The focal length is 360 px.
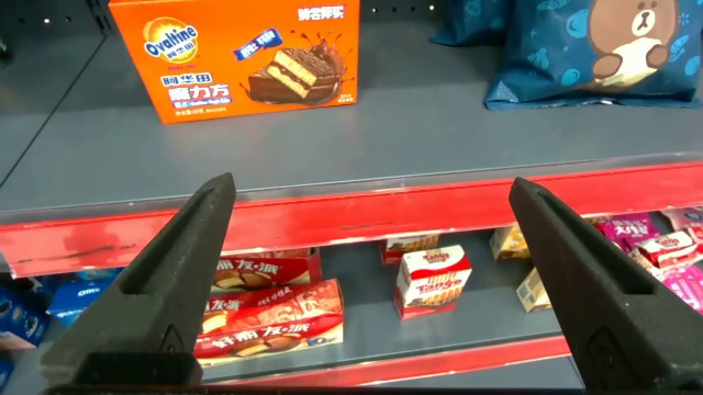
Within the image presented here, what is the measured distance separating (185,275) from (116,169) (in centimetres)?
25.2

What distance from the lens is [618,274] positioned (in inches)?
3.23

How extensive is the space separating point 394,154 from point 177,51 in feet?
0.634

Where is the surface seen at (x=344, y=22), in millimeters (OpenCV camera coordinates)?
(-7, -144, 299)

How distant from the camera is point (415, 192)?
0.910 feet

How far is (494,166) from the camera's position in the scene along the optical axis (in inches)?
11.65

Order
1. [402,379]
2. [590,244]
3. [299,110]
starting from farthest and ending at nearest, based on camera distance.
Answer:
[402,379], [299,110], [590,244]

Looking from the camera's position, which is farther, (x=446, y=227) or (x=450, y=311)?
(x=450, y=311)

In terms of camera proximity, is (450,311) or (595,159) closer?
(595,159)

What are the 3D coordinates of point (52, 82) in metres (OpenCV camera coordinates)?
(-0.303, -0.113, 0.358)

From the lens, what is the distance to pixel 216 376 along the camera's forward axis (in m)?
0.552

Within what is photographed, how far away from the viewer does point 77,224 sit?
24.9cm

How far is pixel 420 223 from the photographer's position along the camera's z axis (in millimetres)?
290

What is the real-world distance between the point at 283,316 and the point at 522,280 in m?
0.465

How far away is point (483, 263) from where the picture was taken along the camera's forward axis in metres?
0.714

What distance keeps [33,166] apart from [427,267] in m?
0.485

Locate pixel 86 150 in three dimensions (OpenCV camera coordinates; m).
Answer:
(-0.222, -0.037, 0.295)

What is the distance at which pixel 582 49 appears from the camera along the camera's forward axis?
1.010 feet

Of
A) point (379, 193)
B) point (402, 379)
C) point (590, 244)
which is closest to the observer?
point (590, 244)

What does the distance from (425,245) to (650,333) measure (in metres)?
0.619

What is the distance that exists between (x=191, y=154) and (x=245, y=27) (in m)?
0.111

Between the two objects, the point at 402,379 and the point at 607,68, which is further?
the point at 402,379

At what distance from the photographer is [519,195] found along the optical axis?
4.67 inches
